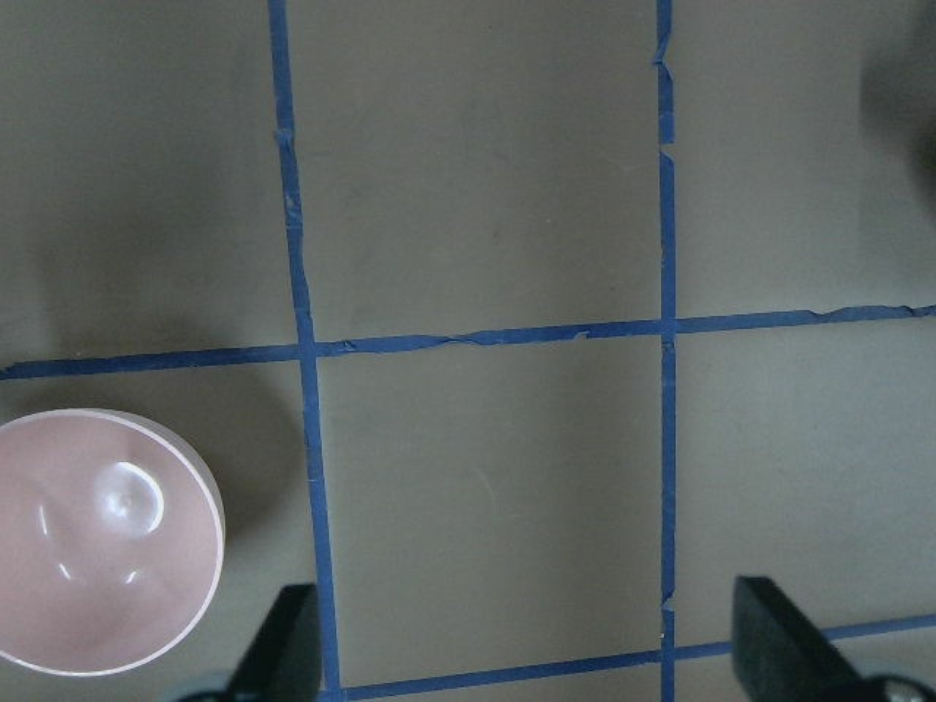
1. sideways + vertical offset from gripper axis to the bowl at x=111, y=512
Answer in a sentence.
To center the bowl at x=111, y=512 on the tool axis, the gripper moves 236 millimeters left and 66 millimeters down.
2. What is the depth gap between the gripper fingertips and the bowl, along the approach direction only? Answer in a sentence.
Counting only the direction the gripper points, the bowl is ahead of the jaw tips by 256 millimeters.
